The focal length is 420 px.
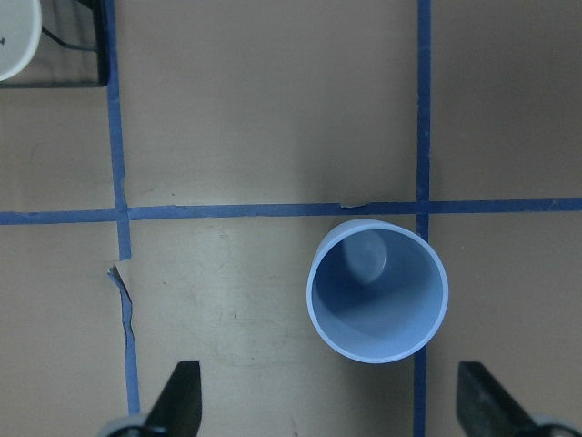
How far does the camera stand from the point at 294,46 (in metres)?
0.323

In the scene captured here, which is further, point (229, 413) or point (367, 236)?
point (229, 413)

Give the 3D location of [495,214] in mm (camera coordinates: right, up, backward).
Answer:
(160, 5, -334)

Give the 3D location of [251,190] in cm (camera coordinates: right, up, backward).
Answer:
(-3.4, 2.4, -33.7)

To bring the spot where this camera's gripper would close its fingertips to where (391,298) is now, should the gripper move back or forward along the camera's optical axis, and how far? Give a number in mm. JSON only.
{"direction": "forward", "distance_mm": 145}

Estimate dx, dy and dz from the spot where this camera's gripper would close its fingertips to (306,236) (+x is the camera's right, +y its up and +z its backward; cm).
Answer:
(-0.2, 4.4, -18.0)

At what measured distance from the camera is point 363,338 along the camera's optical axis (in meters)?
0.266

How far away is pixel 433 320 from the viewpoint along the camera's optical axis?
9.56 inches

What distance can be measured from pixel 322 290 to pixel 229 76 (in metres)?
0.179

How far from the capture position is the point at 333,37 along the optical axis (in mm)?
322

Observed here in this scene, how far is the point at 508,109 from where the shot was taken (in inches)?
12.76

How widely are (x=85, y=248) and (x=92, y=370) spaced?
10.5 cm

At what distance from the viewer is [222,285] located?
34.7 centimetres

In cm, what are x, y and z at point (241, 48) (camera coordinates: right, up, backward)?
(-4.0, 13.2, -32.4)

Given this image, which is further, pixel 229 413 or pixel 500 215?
pixel 229 413

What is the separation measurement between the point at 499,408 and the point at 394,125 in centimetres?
24.8

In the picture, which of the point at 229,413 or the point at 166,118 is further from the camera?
the point at 229,413

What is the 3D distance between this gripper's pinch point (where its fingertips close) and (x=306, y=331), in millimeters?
193

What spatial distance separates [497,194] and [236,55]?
0.231 metres

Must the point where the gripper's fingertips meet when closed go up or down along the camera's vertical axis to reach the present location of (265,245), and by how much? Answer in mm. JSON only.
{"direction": "up", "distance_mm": 37}

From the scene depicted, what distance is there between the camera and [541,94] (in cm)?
32.2

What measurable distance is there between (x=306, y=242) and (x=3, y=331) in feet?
0.882

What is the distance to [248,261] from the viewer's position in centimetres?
34.4

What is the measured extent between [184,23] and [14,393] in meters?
0.343

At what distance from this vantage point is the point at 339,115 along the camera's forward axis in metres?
0.328
